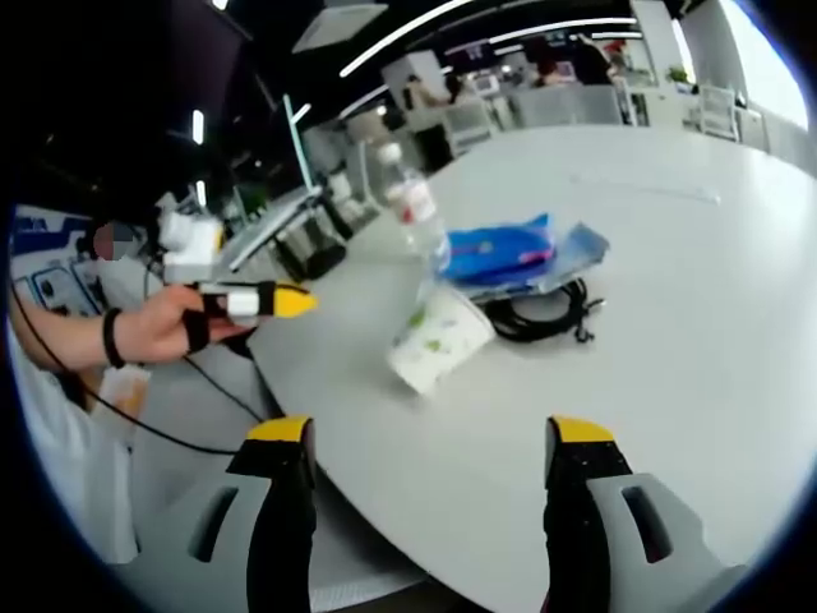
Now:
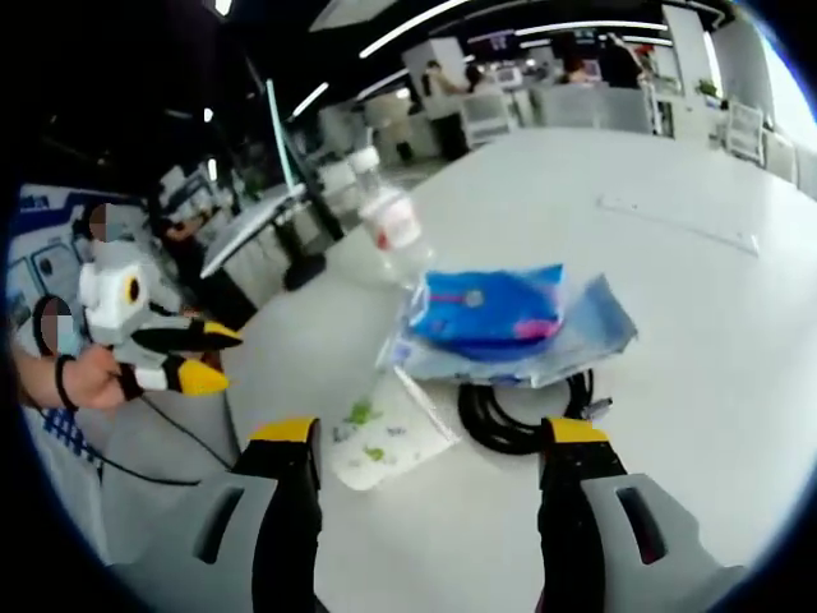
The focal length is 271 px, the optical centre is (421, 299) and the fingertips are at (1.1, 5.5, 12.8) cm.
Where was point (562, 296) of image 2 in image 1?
[551, 234]
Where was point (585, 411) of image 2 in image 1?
[583, 307]
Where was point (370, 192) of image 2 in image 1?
[395, 178]
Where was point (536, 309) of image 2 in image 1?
[533, 245]
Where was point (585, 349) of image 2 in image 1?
[574, 263]
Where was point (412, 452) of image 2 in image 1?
[463, 342]
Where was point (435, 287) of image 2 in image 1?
[455, 243]
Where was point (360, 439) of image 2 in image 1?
[420, 336]
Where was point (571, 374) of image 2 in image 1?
[567, 282]
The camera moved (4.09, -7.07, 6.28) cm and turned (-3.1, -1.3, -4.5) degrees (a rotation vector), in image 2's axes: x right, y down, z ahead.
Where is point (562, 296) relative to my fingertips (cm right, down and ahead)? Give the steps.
In image 1: (551, 234)
Lens distortion: too large to triangulate
Depth ≈ 18.9 cm
Right of the camera ≈ 10.8 cm
Down from the camera ≈ -0.2 cm
Offset = (right, down, depth) - fingertips = (10.8, -0.2, 18.9) - (1.1, 5.5, 12.8) = (9.7, -5.7, 6.1) cm
Between the fingers? no
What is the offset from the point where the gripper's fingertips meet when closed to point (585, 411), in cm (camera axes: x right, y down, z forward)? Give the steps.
In image 1: (583, 307)
Lens distortion: too large to triangulate
Depth ≈ 14.8 cm
Right of the camera ≈ 11.1 cm
Down from the camera ≈ 7.6 cm
Offset = (right, down, depth) - fingertips = (11.1, 7.6, 14.8) - (1.1, 5.5, 12.8) = (10.0, 2.1, 2.0) cm
Between the fingers? no
